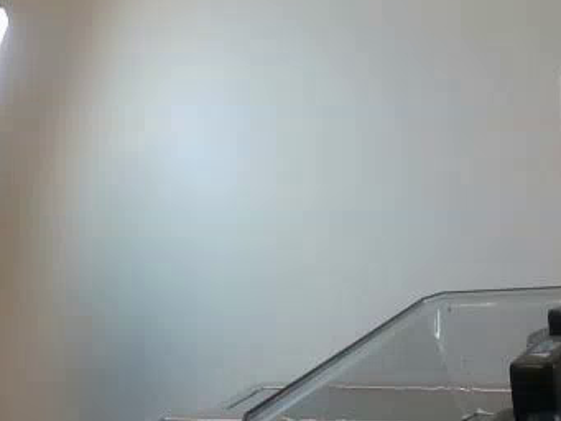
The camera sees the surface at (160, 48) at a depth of 4ft.
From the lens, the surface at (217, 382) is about 4ft away.
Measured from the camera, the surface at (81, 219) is 4ft away.
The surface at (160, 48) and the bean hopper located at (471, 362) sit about 3ft from each other.
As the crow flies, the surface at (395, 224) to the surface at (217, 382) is 1ft.
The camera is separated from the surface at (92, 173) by 4ft.
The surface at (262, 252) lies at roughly 4ft from the camera.
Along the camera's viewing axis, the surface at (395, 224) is 4ft out.
